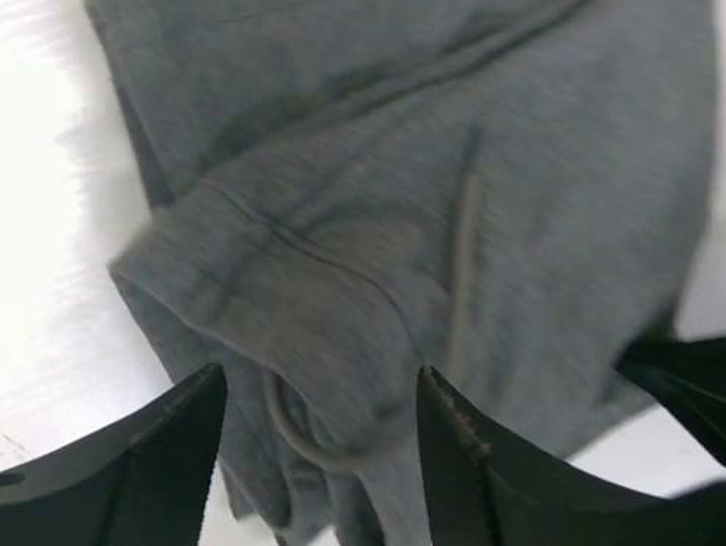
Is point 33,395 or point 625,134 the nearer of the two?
point 33,395

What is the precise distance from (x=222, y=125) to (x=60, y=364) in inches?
4.55

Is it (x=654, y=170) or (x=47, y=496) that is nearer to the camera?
(x=47, y=496)

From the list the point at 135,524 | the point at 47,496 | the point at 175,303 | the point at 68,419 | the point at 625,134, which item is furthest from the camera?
the point at 625,134

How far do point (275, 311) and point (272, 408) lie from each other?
4.4cm

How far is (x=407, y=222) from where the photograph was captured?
0.229 m

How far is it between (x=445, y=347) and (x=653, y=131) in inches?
5.37

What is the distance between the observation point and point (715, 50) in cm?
26.7

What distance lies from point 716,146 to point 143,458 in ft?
0.952

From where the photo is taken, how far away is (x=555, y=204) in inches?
9.96

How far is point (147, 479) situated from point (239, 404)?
0.153 metres

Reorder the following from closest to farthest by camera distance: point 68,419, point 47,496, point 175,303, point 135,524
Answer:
1. point 47,496
2. point 135,524
3. point 175,303
4. point 68,419

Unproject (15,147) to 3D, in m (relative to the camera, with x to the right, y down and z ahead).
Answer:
(-0.124, -0.045, 0.201)

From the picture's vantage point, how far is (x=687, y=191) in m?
0.277

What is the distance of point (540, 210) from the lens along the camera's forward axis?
251mm

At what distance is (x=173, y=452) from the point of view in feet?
0.339

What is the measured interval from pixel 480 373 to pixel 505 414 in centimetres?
3.2

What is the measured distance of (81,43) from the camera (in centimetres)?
20.1

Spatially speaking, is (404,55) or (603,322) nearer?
(404,55)

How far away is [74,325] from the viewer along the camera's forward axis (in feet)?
0.734

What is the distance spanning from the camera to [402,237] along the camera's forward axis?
22.7 cm

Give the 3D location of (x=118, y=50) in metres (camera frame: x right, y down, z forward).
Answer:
(-0.085, -0.077, 0.200)

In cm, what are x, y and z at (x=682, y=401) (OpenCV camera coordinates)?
(15.5, 6.3, 28.1)
